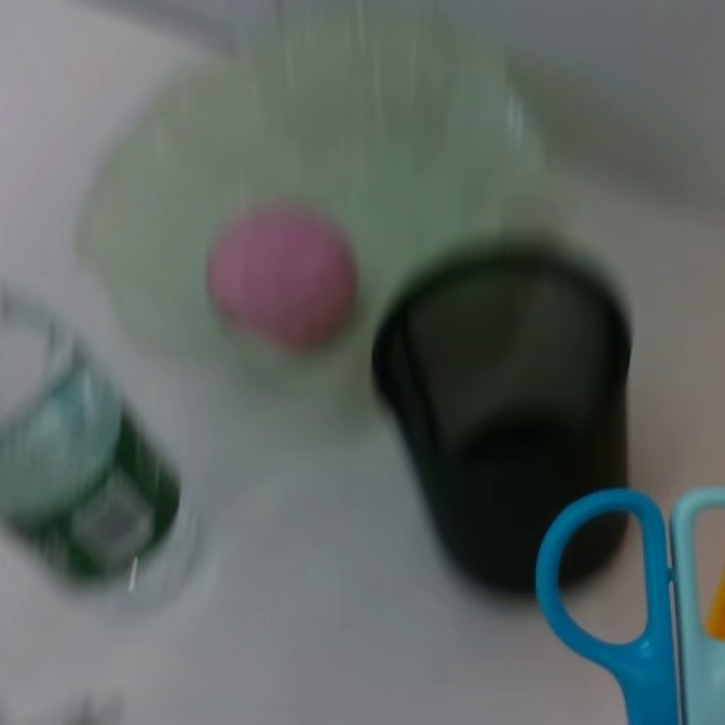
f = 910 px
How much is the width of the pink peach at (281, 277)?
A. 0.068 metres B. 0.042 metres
A
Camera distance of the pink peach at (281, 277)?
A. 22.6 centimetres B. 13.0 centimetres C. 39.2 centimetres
C
